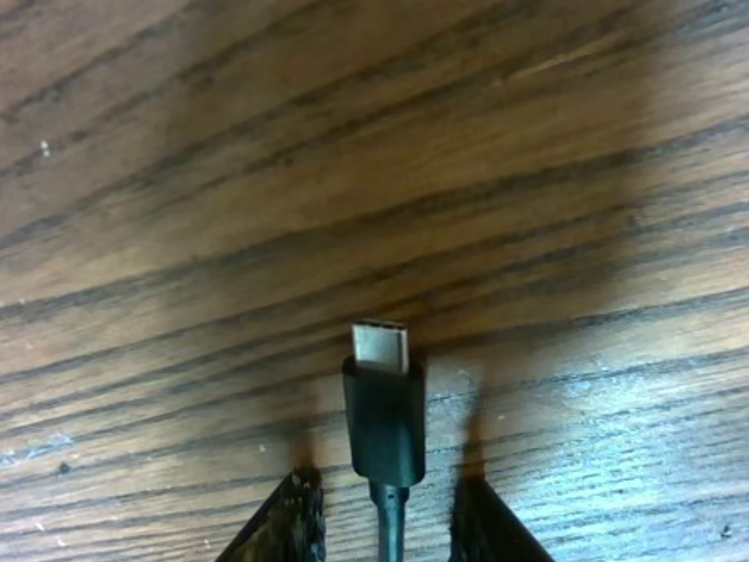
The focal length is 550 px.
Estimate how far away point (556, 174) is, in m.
0.071
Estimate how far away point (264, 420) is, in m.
0.093
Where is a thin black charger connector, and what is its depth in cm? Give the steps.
Location: (381, 379)
Opposite edges: (355, 468), (424, 461)
Size in the image = √((424 - 355)² + (468 - 461)²) = 69 px
Real size ≈ 1.1 cm
Distance = focal length × real size / size in the image = 550 × 1.1 / 69 = 8.8 cm
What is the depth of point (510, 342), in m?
0.082
